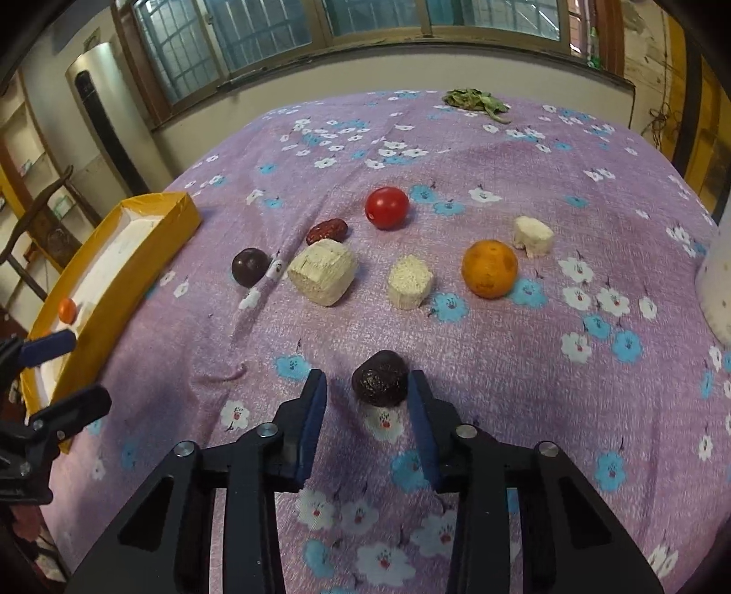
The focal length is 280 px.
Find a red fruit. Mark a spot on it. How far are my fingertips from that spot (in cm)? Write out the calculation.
Where the fingertips would meet: pixel (365, 382), depth ~ 12.9 cm
Red fruit: pixel (387, 205), depth ~ 17.8 cm
Ahead = object depth - fingertip depth = 17.8 - 12.9 = 4.9 cm
Right of the fingertips ~ 1.5 cm
Down from the fingertips ~ -10.2 cm
Straight-line distance = sqrt(ahead**2 + right**2 + down**2) = sqrt(4.9**2 + 1.5**2 + (-10.2)**2) = 11.4 cm
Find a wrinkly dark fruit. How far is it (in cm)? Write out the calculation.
Location: (379, 380)
Opposite edges: (377, 406), (381, 350)
Span in pixels = sqrt((381 - 377)**2 + (406 - 350)**2) = 56 px
Actual span ~ 2.5 cm
Distance from the camera = focal length * actual span / span in pixels = 280 * 2.5 / 56 = 12.5 cm
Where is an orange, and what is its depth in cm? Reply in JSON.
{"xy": [488, 262], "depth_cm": 13.2}
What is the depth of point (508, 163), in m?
0.228
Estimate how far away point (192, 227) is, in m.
0.256
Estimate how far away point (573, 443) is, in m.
0.092
